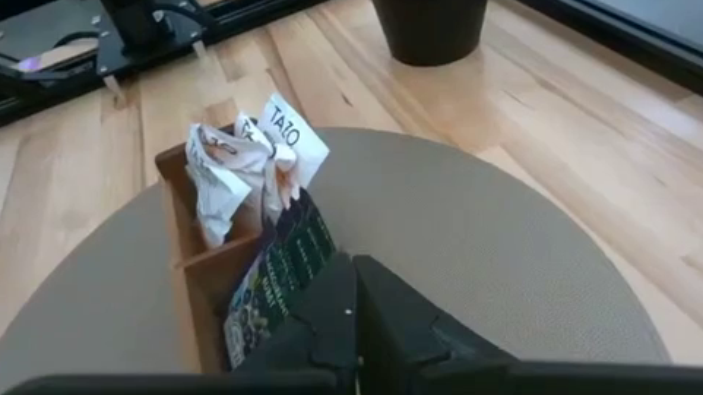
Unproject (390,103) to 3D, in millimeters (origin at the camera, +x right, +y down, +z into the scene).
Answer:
(32, -79, 400)

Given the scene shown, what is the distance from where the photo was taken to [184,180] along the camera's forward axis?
11.63 inches

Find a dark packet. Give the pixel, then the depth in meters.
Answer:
[282,272], 0.216 meters

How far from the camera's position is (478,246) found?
28.4 centimetres

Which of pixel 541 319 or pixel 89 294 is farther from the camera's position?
pixel 89 294

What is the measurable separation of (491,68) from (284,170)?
239mm

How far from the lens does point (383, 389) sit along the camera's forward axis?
3.02 inches

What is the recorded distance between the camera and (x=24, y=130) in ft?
1.615

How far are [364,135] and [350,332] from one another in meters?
0.312

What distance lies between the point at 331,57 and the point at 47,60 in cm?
42.5

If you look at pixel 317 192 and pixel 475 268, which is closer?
pixel 475 268

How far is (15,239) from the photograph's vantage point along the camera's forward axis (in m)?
0.366

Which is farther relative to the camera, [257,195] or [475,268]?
[475,268]

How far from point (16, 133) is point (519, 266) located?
1.721 ft

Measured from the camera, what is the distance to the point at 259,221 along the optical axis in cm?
24.8

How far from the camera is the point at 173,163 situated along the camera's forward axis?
0.288 m

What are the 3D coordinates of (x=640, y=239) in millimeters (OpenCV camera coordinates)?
(157, 23, 272)

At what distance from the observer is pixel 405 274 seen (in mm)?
279
